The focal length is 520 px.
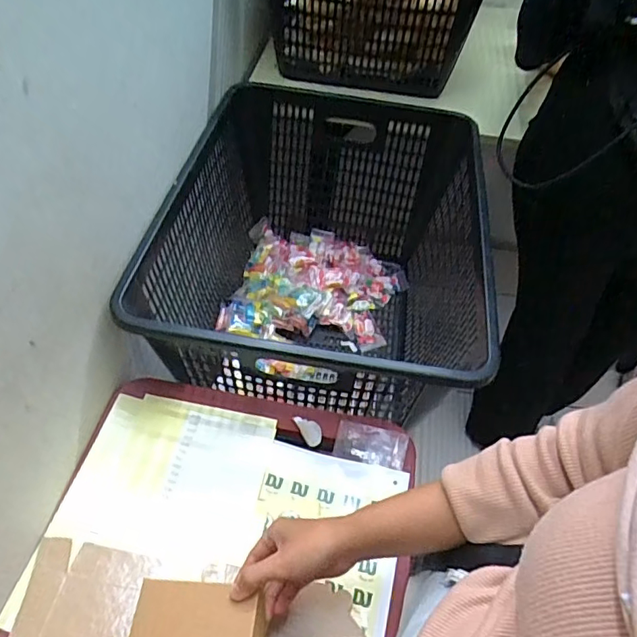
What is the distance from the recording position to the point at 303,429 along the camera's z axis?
2.034 ft

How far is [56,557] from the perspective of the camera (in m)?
0.512

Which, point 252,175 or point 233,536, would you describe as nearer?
point 233,536

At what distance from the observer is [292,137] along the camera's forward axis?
993 millimetres

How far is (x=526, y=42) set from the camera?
82.8cm

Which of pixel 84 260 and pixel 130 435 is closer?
pixel 84 260

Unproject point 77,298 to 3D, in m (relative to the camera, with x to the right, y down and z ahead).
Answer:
(-0.240, -0.020, 0.514)

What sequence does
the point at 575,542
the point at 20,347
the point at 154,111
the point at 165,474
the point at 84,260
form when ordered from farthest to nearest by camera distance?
the point at 154,111 > the point at 165,474 > the point at 84,260 > the point at 20,347 > the point at 575,542

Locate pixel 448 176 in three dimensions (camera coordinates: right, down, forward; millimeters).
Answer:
(250, -273, 1002)

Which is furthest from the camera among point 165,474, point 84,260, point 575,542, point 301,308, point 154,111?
point 301,308

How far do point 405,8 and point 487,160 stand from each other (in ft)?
0.987

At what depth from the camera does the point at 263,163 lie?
1031 millimetres

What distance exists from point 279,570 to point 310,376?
246 mm

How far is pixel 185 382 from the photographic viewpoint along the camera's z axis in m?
0.667

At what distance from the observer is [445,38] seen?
34.99 inches

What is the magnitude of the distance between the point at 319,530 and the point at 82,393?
0.297m

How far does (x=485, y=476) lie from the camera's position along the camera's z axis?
0.390m

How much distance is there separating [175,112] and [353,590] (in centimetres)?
63.8

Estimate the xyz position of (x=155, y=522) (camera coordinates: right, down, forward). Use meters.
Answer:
(-0.172, 0.216, 0.546)

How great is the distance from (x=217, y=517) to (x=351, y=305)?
0.529 metres

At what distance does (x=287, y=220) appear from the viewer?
1.105 meters

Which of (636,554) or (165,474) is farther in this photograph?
(165,474)

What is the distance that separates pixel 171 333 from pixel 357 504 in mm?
275
